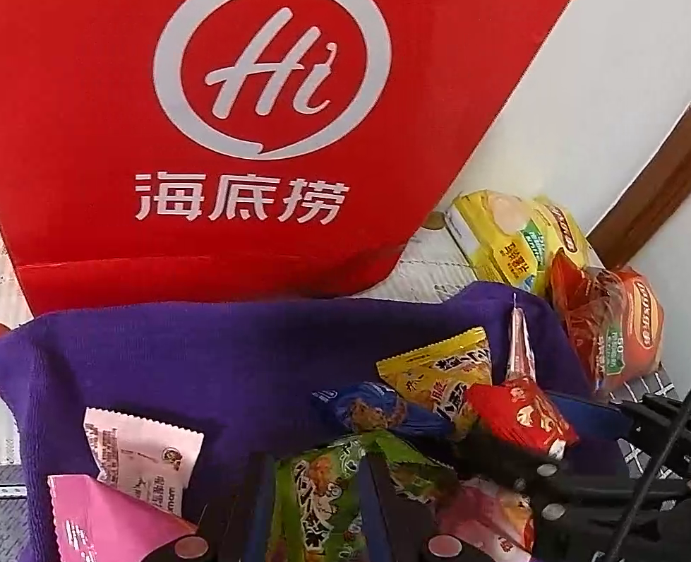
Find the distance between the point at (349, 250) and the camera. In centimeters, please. roughly 23.9 centimeters
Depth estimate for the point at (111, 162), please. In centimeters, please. roughly 14.8 centimeters
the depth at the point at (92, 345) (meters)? roughly 0.174 meters
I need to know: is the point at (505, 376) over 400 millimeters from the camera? no
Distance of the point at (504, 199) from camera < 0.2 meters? no
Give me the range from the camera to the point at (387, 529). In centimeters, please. roughly 7.9 centimeters
